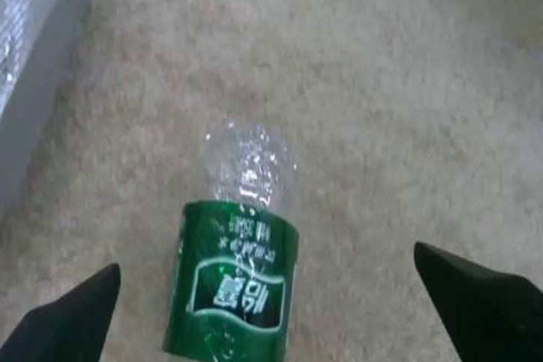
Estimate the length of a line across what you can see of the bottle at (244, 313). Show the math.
Real span: about 5.1 cm
Edges: (171, 306), (287, 318)
Span in the image = sqrt((287 - 171)^2 + (318 - 306)^2) = 117 px
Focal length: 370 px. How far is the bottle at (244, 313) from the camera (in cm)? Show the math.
Distance from the camera = focal length * real span / span in the image = 370 * 5.1 / 117 = 16.1 cm
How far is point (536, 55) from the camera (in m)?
0.30
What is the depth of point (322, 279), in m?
0.22
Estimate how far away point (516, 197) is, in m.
0.26
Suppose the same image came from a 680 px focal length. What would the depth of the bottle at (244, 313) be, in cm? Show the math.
Distance from the camera = focal length * real span / span in the image = 680 * 5.1 / 117 = 29.6 cm
